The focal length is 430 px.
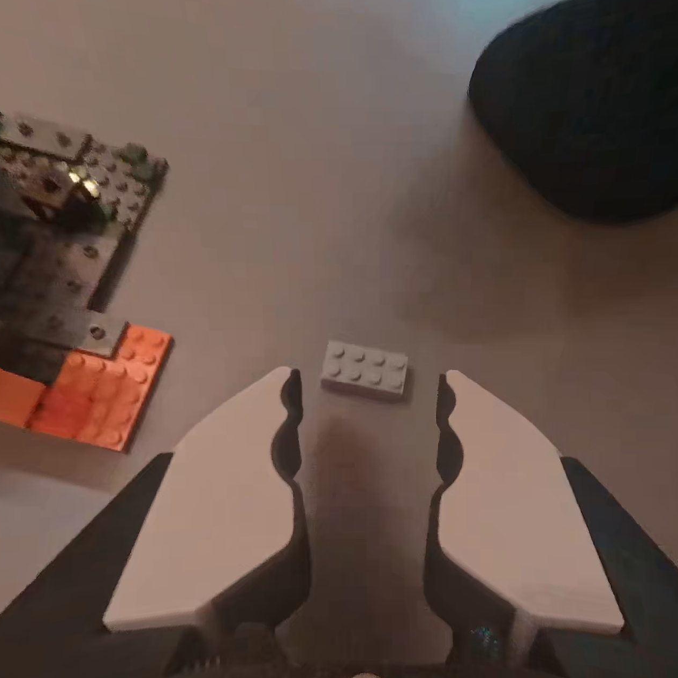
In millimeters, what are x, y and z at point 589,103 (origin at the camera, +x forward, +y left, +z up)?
(219, -123, 112)

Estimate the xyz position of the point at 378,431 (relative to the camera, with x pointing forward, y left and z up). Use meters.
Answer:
(0.167, -0.016, -0.037)

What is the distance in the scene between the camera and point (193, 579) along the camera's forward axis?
0.06 metres

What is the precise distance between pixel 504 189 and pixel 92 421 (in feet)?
0.68

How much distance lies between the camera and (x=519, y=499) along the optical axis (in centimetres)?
7.5

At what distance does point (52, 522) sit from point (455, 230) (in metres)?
0.20

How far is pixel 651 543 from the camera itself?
65mm

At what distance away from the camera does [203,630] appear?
57 millimetres

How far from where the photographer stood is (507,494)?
0.08 m

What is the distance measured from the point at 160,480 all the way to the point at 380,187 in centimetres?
17.5

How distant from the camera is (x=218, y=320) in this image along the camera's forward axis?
0.18m

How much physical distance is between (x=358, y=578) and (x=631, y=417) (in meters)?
0.13

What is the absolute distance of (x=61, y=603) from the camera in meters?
0.06

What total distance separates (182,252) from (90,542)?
14.7cm

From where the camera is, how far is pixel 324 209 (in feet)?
0.69

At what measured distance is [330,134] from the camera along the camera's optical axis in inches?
9.07

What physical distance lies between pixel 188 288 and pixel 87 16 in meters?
0.16

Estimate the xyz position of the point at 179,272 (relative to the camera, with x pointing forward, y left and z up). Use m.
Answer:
(0.194, 0.066, 0.026)
